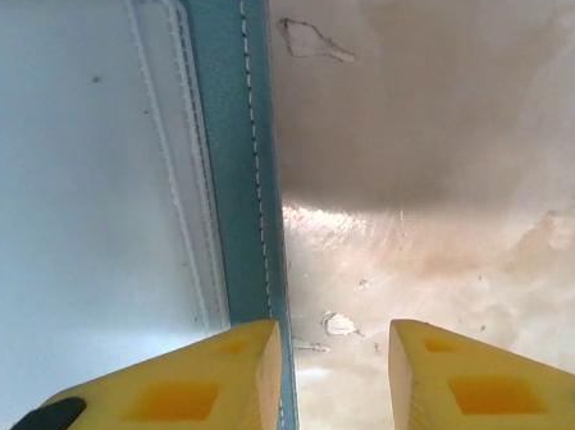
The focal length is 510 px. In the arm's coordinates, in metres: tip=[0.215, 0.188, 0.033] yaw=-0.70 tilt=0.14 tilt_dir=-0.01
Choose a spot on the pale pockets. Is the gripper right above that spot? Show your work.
Pale pockets: pixel (39, 200)
Spot straight below the gripper: (321, 257)
Error right in the image: about -0.059 m
Error up in the image: about 0.021 m
Image right, in the arm's axes = (cos(yaw), sin(yaw)) = (cos(-0.70), sin(-0.70)) = (0.765, -0.644)
Image up, in the arm's axes = (-sin(yaw), cos(yaw)) = (0.644, 0.765)
Move = error right * image right + error up * image up = -0.059 * (0.765, -0.644) + 0.021 * (0.644, 0.765) = (-0.032, 0.054) m
Target = tip + move = (0.215, 0.188) + (-0.032, 0.054) = (0.183, 0.242) m
Length of the move = sqrt((-0.032)^2 + 0.054^2) = 0.063 m
Lined up (within 0.02 m)? 0.063 >= 0.02, so no
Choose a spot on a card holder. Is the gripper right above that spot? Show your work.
Card holder: pixel (237, 97)
Spot straight below the gripper: (321, 257)
Error right in the image: about -0.017 m
Error up in the image: about 0.042 m
Image right, in the arm's axes = (cos(yaw), sin(yaw)) = (cos(-0.70), sin(-0.70)) = (0.765, -0.644)
Image up, in the arm's axes = (-sin(yaw), cos(yaw)) = (0.644, 0.765)
Move = error right * image right + error up * image up = -0.017 * (0.765, -0.644) + 0.042 * (0.644, 0.765) = (0.014, 0.043) m
Target = tip + move = (0.215, 0.188) + (0.014, 0.043) = (0.229, 0.231) m
Length of the move = sqrt(0.014^2 + 0.043^2) = 0.045 m
Lined up (within 0.02 m)? 0.045 >= 0.02, so no
